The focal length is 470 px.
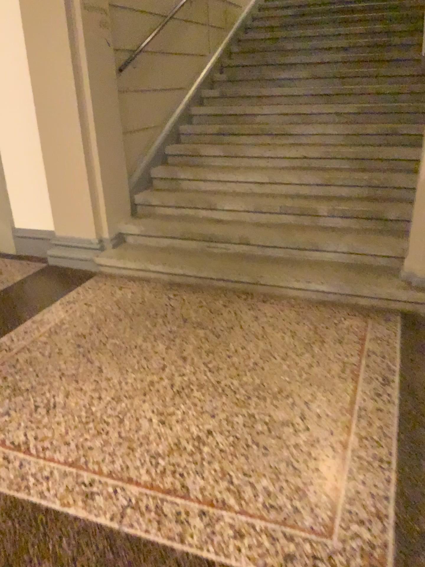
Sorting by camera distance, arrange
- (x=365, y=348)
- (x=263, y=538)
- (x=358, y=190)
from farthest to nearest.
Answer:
(x=358, y=190) > (x=365, y=348) > (x=263, y=538)

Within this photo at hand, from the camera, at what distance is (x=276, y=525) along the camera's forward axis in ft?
5.10

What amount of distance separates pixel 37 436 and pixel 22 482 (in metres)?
0.25

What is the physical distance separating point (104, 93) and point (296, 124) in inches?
72.8

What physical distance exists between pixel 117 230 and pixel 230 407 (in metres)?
2.08

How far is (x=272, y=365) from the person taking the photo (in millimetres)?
2432

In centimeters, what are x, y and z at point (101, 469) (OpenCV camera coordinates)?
(-42, 74, 181)

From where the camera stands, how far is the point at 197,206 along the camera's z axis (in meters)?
3.93

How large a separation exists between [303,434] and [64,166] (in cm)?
260

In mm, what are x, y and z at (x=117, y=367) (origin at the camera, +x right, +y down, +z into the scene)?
(-490, 469, 2455)

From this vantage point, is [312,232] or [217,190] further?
[217,190]

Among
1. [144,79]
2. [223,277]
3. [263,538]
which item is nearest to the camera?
[263,538]

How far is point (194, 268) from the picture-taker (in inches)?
133

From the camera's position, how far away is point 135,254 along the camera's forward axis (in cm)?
361

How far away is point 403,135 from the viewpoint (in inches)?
161

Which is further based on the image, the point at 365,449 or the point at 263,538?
the point at 365,449

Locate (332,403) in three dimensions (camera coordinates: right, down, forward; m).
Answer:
(0.54, 0.57, 2.13)

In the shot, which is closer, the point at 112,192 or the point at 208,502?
the point at 208,502

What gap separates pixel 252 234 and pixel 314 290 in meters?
0.75

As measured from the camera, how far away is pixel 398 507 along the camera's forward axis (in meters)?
1.60

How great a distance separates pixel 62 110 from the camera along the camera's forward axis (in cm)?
335

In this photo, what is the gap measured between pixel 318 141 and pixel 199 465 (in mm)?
3175

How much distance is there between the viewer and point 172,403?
7.13 feet
